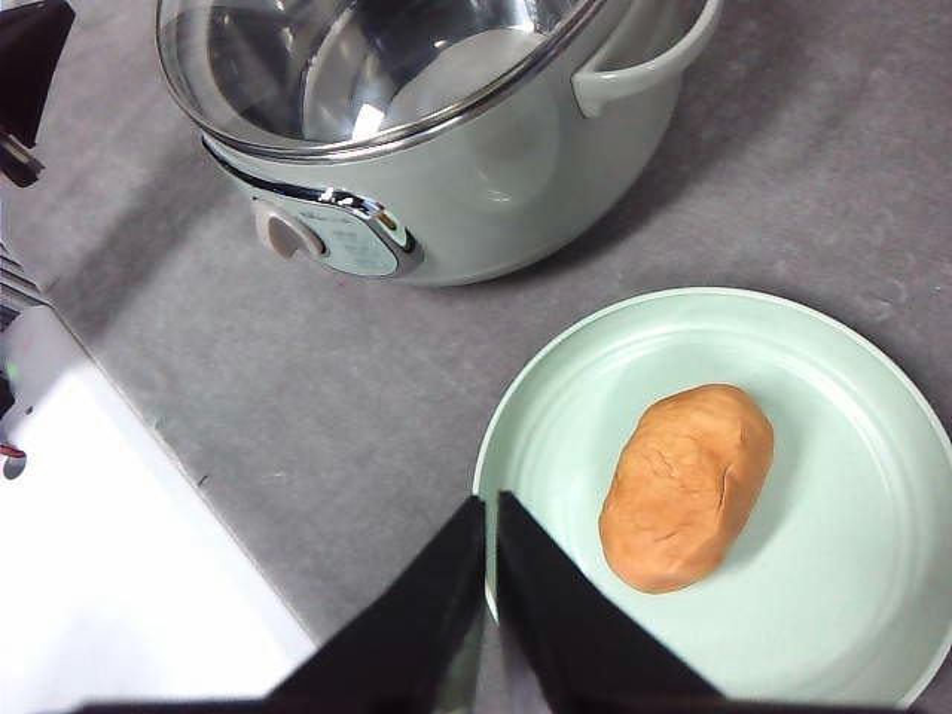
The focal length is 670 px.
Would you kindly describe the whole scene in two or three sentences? A round plate holding a single rounded, lumpy object sits on a grey surface, with an electric cooking pot behind it. The pot has a shiny metal interior, a side handle and a dial on its front. Dark gripper fingers reach in from the bottom, and a bright white area fills the lower left.
I need the length of the potato located at (684, 485). No need to be exact. 0.09 m
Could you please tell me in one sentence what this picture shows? A brownish-orange, potato-like object rests on a round plate near a cooking pot with a control panel, with dark gripper fingers at the bottom edge.
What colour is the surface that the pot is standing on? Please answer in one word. Grey
